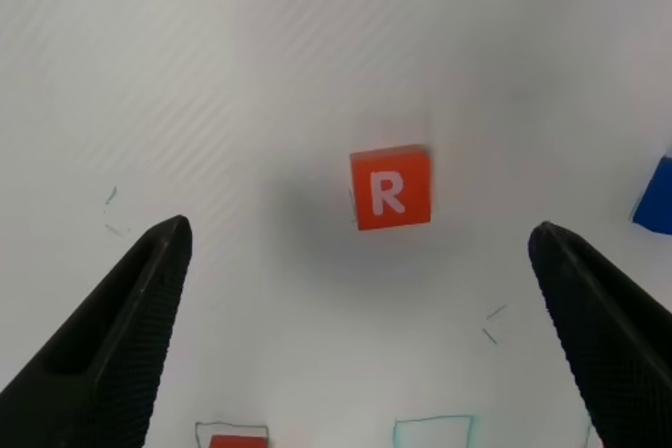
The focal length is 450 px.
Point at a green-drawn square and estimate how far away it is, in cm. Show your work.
Pixel: (424, 430)
Opposite edges: (394, 445), (471, 441)
Apparent size = √((471 − 394)² + (445 − 441)²) = 77 px
Actual size ≈ 4.3 cm
Depth = focal length × actual size ÷ apparent size = 450 × 4.3 ÷ 77 = 25.1 cm
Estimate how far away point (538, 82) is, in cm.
17.3
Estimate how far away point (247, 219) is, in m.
0.197
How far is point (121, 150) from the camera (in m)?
0.185
